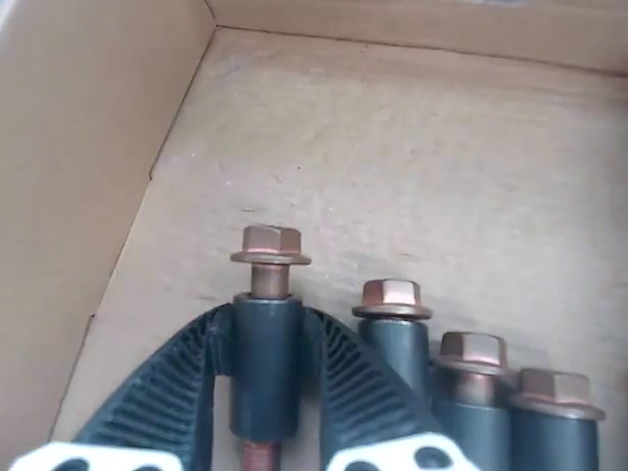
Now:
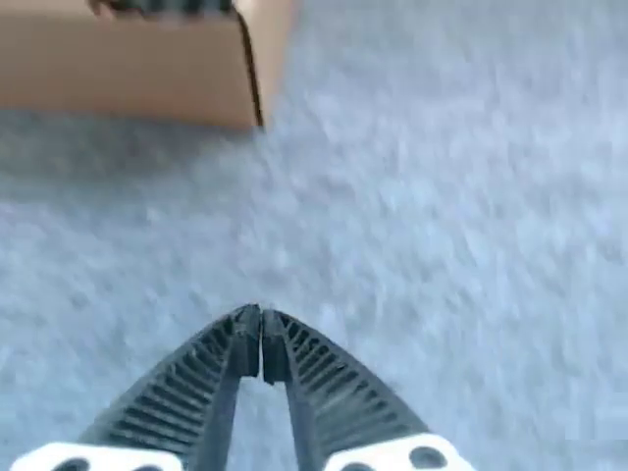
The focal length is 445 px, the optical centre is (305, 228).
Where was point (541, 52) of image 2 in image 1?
out of view
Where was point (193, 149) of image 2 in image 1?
out of view
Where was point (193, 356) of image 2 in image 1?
on the gripper
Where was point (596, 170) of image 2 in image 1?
out of view
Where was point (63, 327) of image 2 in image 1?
out of view
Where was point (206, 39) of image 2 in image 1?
out of view
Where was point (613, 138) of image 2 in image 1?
out of view
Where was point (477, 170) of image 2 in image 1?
out of view
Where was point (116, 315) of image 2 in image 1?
out of view
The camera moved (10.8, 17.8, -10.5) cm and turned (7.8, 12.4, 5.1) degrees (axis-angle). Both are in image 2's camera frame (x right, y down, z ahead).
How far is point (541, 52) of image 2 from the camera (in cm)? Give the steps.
Match in image 1: out of view, so can't triangulate
Estimated depth ≈ 19.9 cm
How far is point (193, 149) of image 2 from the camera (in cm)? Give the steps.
Match in image 1: out of view, so can't triangulate
Estimated depth ≈ 18.9 cm
